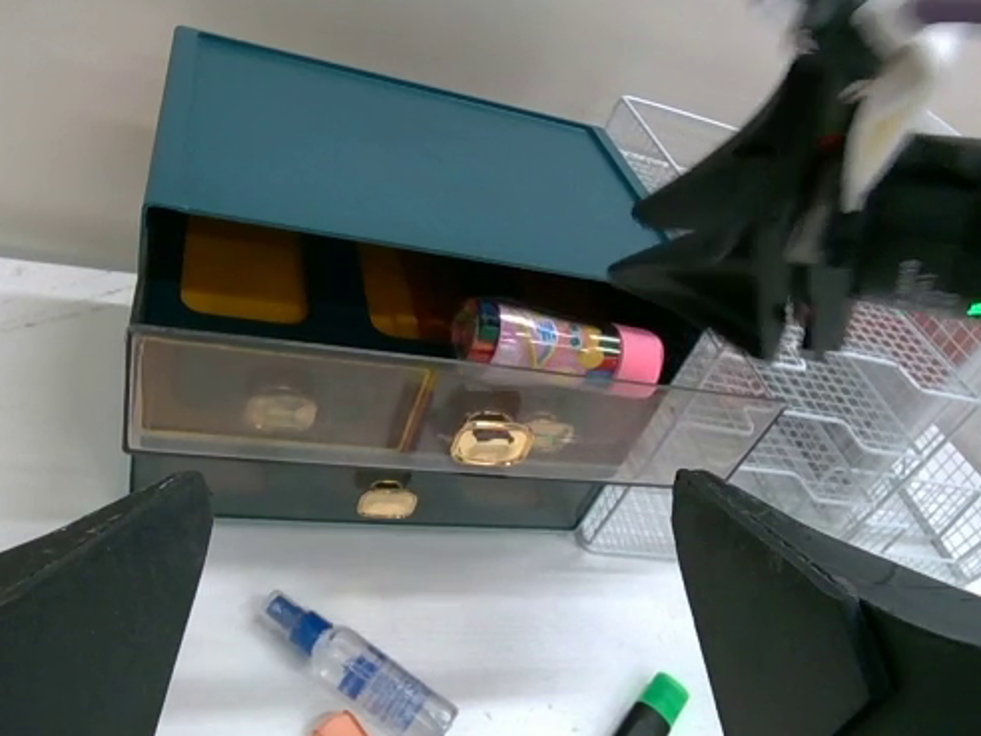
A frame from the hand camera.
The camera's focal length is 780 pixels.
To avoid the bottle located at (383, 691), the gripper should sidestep right.
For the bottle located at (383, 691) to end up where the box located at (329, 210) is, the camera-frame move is 0.022m to the left, 0.265m up and 0.049m back.
